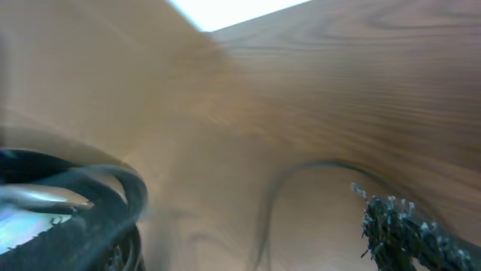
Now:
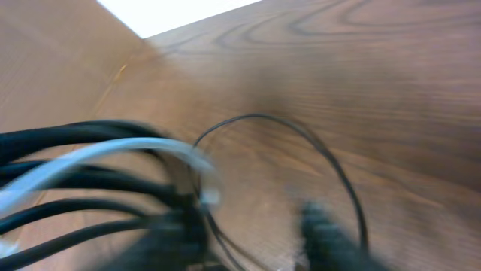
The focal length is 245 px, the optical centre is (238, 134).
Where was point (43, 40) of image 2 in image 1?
[120, 36]
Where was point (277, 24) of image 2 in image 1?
[355, 17]
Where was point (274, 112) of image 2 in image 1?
[352, 113]
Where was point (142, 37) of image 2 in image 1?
[202, 31]
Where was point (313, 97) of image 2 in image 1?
[400, 98]
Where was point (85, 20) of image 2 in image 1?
[155, 17]
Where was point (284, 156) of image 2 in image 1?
[364, 161]
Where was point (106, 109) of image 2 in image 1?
[169, 101]
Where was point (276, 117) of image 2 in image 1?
[355, 118]
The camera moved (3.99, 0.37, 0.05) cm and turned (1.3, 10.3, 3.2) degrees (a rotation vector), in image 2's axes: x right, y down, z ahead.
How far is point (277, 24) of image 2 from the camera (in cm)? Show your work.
Match in image 1: (355, 17)
Lens distortion: small
Corrected for the turn = (355, 17) rotated by (-1.3, -10.3, -3.2) degrees = (298, 26)
Disparity in x = 298 − 277 = 21 px
Pixels from centre = 298 − 238 = 60 px
Depth = (focal length × move right − pixels from centre × move ahead) / disparity = (245 × 3.99 − 60 × 0.05) / 21 = (977.55 − 3) / 21 = 974.55 / 21 = 46.4 cm
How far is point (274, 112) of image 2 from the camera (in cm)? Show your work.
Match in image 1: (352, 113)
Lens distortion: small
Corrected for the turn = (352, 113) rotated by (-1.3, -10.3, -3.2) degrees = (301, 115)
Disparity in x = 301 − 274 = 27 px
Pixels from centre = 301 − 238 = 63 px
Depth = (focal length × move right − pixels from centre × move ahead) / disparity = (245 × 3.99 − 63 × 0.05) / 27 = (977.55 − 3.15) / 27 = 974.4 / 27 = 36.1 cm
